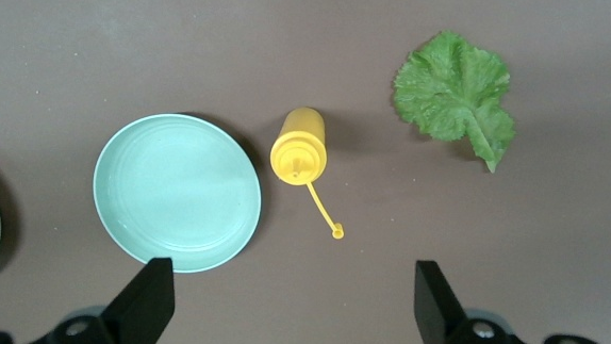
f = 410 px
The yellow squeeze bottle doesn't move. Which way, right or left, does the leaf need to travel in the image to reach it?
a: left
b: right
a
Is the leaf thinner than 79 mm across?
a: Yes
b: No
b
To drag the yellow squeeze bottle across to the leaf, does it go up or down in the image?
a: up
b: down
a
